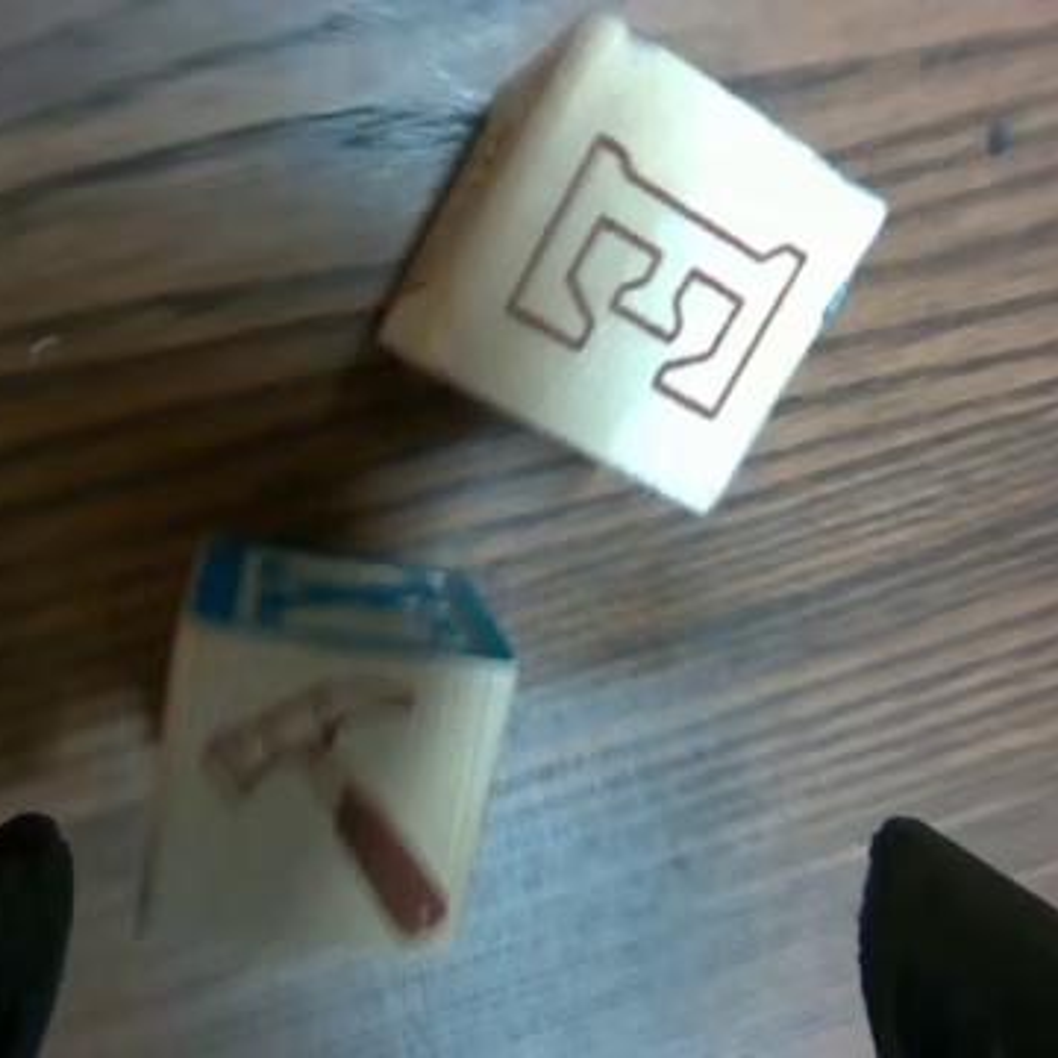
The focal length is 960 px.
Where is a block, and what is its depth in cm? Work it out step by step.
Location: (648, 236)
Opposite edges: (540, 428), (727, 95)
Size in pixels = sqrt((727 - 540)^2 + (428 - 95)^2) = 382 px
Real size: about 2.9 cm
Distance from the camera = focal length * real size / size in pixels = 960 * 2.9 / 382 = 7.3 cm
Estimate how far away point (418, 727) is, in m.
0.083
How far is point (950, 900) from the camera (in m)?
0.078
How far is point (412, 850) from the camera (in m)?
0.086
